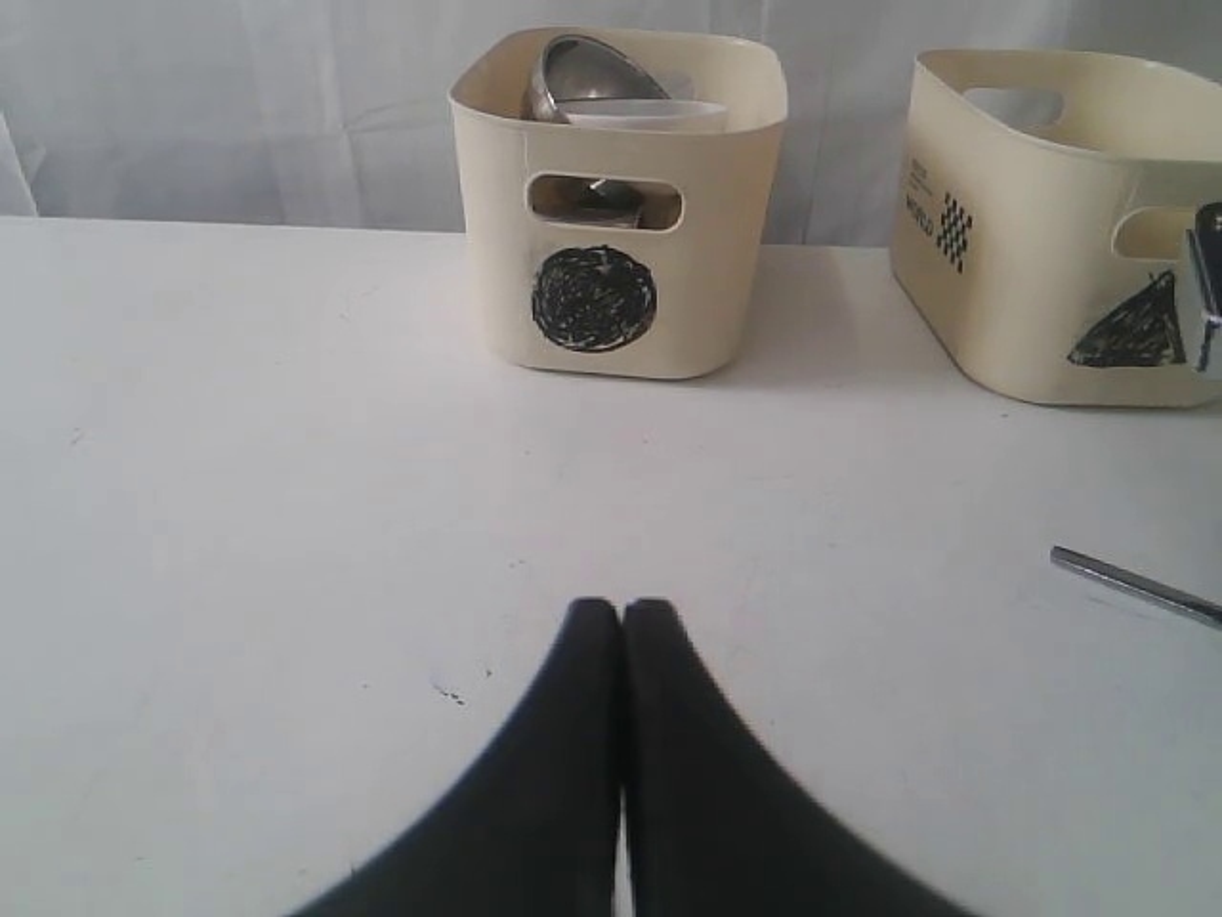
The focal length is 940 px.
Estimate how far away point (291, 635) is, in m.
0.394
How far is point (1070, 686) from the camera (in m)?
0.381
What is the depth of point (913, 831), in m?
0.318
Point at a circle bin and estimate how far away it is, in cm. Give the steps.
Position in the image: (579, 295)
Edge pixels: (462, 192), (765, 212)
Span in pixels = √((765 - 462)² + (212 - 192)²) = 304 px
True span ≈ 18.6 cm
Distance from the camera = focal length × true span / span in pixels = 940 × 18.6 / 304 = 57.5 cm
